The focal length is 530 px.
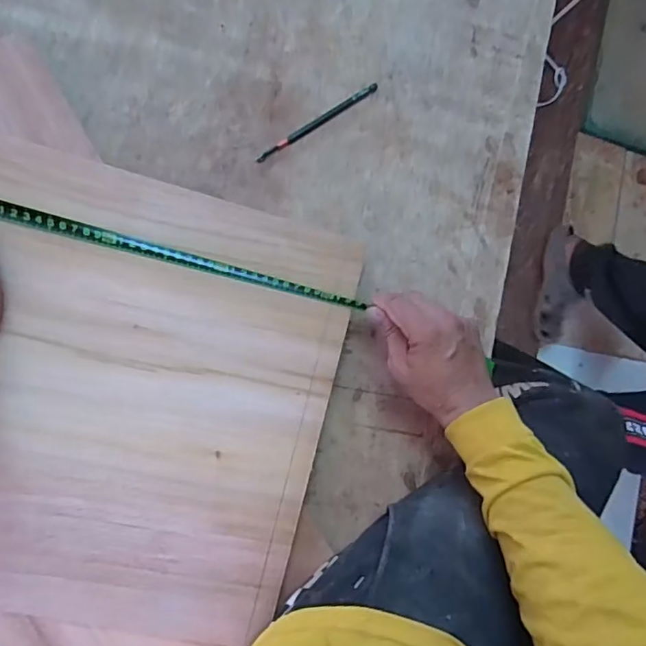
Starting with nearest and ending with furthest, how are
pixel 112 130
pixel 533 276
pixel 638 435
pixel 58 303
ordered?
pixel 58 303 → pixel 112 130 → pixel 638 435 → pixel 533 276

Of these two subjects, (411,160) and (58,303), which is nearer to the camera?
(58,303)

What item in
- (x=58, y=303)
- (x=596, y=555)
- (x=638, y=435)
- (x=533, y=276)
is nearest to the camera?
(x=596, y=555)

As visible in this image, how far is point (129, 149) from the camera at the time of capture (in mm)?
500

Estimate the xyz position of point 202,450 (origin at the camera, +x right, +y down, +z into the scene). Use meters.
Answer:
(-0.109, 0.115, 0.479)

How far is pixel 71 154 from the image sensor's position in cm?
46.6

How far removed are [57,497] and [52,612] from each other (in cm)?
11.1

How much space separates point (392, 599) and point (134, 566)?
230mm

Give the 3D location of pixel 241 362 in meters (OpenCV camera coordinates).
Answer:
(-0.074, 0.036, 0.483)

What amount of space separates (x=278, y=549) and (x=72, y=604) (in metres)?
0.189

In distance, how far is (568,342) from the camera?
133.9 cm

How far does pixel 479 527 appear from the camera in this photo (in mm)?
440

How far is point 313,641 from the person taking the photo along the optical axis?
0.412 meters

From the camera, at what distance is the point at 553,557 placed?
14.51 inches

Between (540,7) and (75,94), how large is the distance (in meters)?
0.484

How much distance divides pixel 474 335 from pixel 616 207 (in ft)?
3.703

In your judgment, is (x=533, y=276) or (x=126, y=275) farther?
(x=533, y=276)

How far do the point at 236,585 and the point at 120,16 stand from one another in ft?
1.776

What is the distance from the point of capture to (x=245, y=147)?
1.708 ft

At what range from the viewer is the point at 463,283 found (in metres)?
0.555

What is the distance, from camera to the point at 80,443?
0.453m

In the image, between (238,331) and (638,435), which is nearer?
(238,331)

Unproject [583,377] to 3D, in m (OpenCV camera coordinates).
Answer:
(0.662, 0.138, 1.343)
